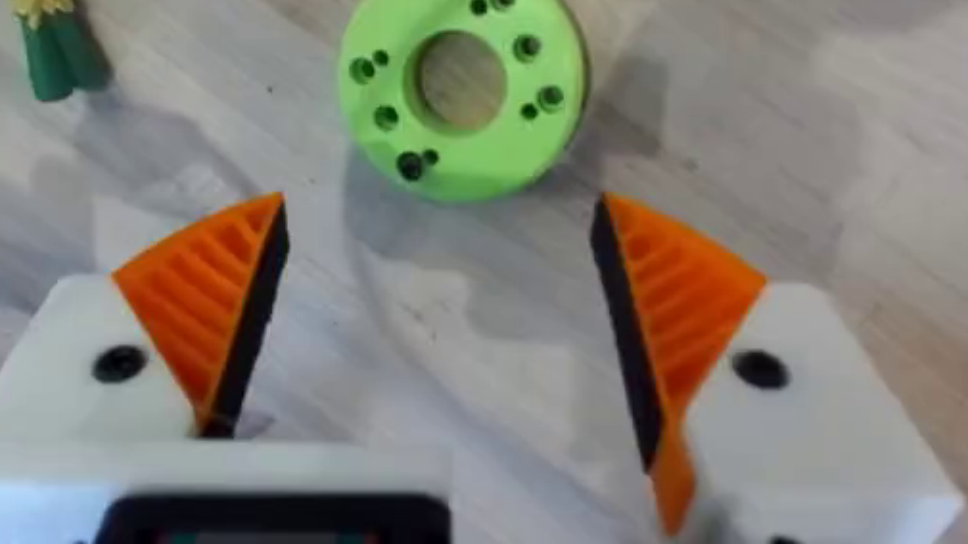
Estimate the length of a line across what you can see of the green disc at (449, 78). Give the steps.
Actual span: about 8.8 cm
Endpoints: (338, 78), (583, 78)
Apparent span = 583 - 338 = 245 px
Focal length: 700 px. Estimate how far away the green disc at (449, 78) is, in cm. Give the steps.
Depth = focal length * actual span / apparent span = 700 * 8.8 / 245 = 25.1 cm
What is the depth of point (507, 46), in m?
0.240
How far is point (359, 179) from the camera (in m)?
0.290
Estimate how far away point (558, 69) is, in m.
0.238
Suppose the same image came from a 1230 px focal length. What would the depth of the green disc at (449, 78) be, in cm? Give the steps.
Depth = focal length * actual span / apparent span = 1230 * 8.8 / 245 = 44.2 cm
